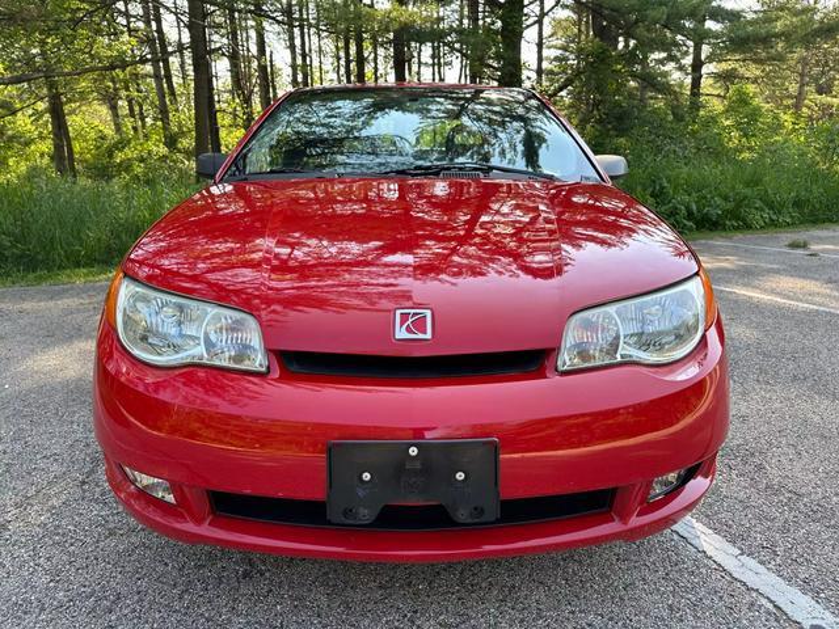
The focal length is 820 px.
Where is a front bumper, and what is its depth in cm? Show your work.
Pixel: (325, 409)
Endpoints: (105, 446), (719, 446)
Apparent span = 719 - 105 = 614 px
Actual span ≈ 132.6 cm
Depth = focal length × actual span / apparent span = 820 × 132.6 / 614 = 177.1 cm
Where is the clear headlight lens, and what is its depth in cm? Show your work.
Pixel: (186, 330)
Endpoints: (116, 312), (264, 351)
Apparent span = √((264 - 116)² + (351 - 312)²) = 153 px
Actual span ≈ 34.9 cm
Depth = focal length × actual span / apparent span = 820 × 34.9 / 153 = 187.0 cm
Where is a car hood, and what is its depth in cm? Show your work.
Pixel: (410, 257)
Endpoints: (127, 257), (694, 261)
Apparent span = √((694 - 127)² + (261 - 257)²) = 567 px
Actual span ≈ 138.9 cm
Depth = focal length × actual span / apparent span = 820 × 138.9 / 567 = 200.9 cm
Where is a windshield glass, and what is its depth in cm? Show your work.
Pixel: (410, 133)
Endpoints: (253, 135), (568, 135)
Apparent span = 568 - 253 = 315 px
Actual span ≈ 117.2 cm
Depth = focal length × actual span / apparent span = 820 × 117.2 / 315 = 305.1 cm
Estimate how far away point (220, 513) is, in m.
1.859
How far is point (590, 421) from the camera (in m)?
1.760
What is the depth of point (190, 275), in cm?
194.7
